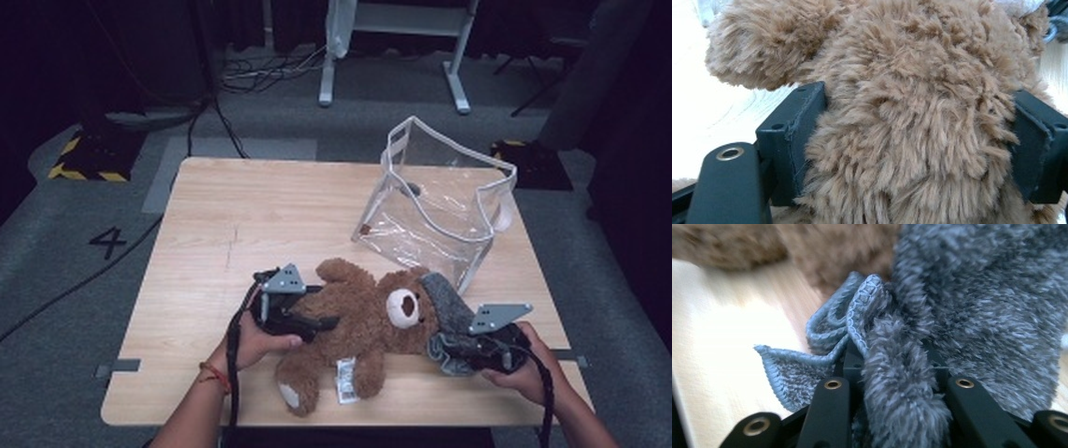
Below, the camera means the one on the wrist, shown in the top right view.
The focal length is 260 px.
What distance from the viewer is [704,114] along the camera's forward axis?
184 mm

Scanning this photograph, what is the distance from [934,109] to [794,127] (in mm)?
44

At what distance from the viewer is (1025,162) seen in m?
0.079

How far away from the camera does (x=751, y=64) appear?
0.122 metres

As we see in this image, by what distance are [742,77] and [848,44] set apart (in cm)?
5.6

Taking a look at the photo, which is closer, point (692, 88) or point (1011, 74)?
point (1011, 74)

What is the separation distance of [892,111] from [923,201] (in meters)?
0.030

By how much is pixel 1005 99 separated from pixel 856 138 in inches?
2.10

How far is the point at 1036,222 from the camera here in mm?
91

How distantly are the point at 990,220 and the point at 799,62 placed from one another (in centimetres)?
10.4

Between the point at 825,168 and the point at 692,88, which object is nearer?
the point at 825,168

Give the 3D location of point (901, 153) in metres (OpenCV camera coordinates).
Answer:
(0.010, 0.013, 0.082)

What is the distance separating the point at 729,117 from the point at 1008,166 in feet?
0.577

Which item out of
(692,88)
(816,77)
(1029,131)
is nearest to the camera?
(1029,131)

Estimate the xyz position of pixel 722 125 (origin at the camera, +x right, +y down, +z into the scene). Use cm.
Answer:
(-9.8, 0.9, 18.1)

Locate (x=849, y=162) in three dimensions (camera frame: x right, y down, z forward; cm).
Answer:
(-0.6, 1.6, 8.4)

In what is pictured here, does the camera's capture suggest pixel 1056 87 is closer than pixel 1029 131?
No

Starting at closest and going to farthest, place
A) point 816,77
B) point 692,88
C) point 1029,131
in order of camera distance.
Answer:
point 1029,131
point 816,77
point 692,88

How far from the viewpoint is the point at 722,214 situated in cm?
5.4

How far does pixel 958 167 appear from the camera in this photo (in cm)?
8.0

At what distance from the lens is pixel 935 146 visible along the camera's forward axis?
81 millimetres

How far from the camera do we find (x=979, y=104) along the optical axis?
3.40 inches

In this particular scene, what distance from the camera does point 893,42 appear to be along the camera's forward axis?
0.314ft
